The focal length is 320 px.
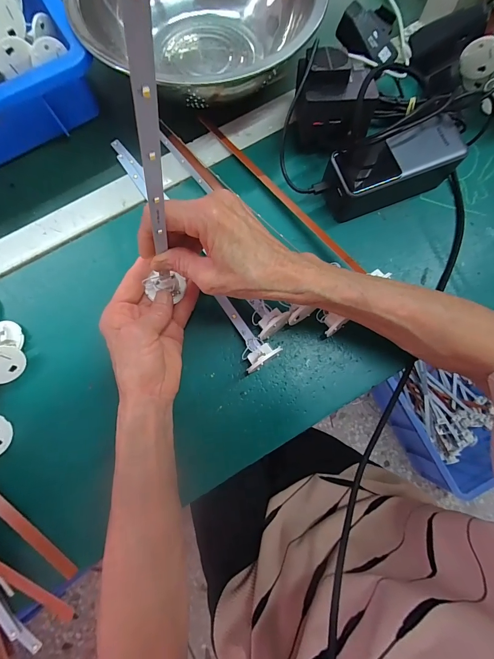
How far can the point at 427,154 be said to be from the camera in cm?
30.4

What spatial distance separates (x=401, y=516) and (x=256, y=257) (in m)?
0.315

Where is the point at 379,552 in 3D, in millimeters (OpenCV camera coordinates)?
(133, 224, 318)

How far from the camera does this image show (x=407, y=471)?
3.274 feet

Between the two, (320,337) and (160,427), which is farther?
(320,337)

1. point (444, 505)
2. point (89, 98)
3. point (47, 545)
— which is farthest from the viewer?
point (444, 505)

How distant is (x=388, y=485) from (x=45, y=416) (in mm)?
400

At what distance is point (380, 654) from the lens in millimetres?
213

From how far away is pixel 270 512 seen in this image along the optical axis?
400 mm

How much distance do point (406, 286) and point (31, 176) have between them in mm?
420

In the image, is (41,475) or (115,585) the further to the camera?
(41,475)

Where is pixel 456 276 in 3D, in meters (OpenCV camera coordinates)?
(0.221, -0.056, 0.332)

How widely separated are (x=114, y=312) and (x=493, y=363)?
31.2cm

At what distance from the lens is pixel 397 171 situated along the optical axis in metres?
0.305

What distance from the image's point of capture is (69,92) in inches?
13.23

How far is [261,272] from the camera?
224 millimetres

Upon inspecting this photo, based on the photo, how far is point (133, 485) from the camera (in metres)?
0.254

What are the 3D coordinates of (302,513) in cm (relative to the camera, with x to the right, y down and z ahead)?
(7.0, 23.0, 39.6)

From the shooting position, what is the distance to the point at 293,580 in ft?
1.117

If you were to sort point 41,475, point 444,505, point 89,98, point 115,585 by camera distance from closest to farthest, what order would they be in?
1. point 115,585
2. point 41,475
3. point 89,98
4. point 444,505

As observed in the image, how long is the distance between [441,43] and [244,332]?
0.396 meters

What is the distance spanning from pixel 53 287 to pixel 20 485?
0.199 metres
